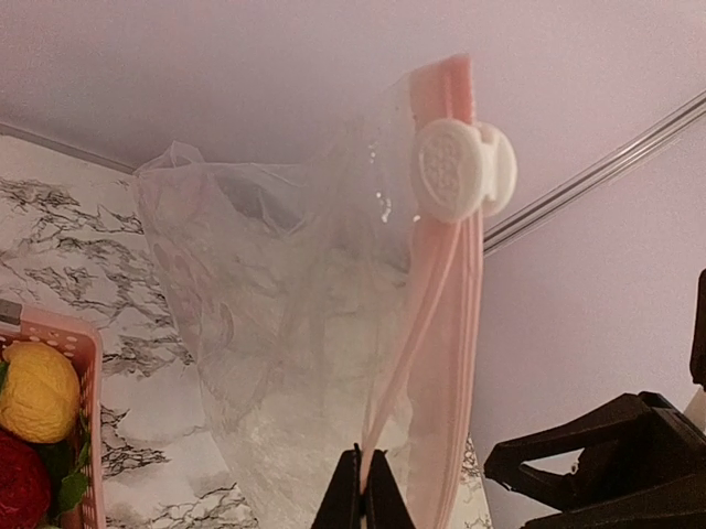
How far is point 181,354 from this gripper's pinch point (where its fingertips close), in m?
0.31

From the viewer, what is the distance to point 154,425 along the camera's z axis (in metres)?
0.28

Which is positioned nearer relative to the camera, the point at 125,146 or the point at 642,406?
the point at 642,406

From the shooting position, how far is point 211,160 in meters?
0.44

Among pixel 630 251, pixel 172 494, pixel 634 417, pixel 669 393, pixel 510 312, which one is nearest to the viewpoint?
pixel 634 417

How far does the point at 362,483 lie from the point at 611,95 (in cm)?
65.0

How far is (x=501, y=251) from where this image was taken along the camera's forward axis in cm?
74.2

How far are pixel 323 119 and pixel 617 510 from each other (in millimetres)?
460

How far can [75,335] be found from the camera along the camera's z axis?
20.7cm

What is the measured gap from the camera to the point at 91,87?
0.983 ft

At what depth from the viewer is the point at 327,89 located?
397 mm

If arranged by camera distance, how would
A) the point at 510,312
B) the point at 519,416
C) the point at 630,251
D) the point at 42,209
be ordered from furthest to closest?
1. the point at 510,312
2. the point at 519,416
3. the point at 630,251
4. the point at 42,209

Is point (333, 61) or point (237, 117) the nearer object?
point (333, 61)

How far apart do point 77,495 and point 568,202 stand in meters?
0.82

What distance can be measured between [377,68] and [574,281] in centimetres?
51.2

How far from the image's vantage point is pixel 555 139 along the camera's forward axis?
0.54 metres

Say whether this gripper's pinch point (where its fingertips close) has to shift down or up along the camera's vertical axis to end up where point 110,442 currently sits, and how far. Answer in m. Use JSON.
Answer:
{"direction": "down", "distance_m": 0.093}

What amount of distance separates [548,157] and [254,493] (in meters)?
0.65

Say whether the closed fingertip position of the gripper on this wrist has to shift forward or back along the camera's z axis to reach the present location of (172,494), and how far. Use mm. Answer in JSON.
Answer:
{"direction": "forward", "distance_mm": 169}

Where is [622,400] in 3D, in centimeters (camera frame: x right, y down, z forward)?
(12.3, 6.0, 13.7)

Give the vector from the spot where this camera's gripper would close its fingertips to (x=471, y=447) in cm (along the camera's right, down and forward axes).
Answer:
(21.2, 28.4, 54.4)

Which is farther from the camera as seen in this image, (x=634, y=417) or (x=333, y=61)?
(x=333, y=61)

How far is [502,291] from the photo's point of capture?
71.9 cm

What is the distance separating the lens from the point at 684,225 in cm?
48.4

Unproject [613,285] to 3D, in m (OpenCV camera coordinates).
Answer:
(0.456, 0.026, 0.564)

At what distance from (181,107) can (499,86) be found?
1.311 ft

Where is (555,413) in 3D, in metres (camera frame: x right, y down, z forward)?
(0.356, 0.259, 0.582)
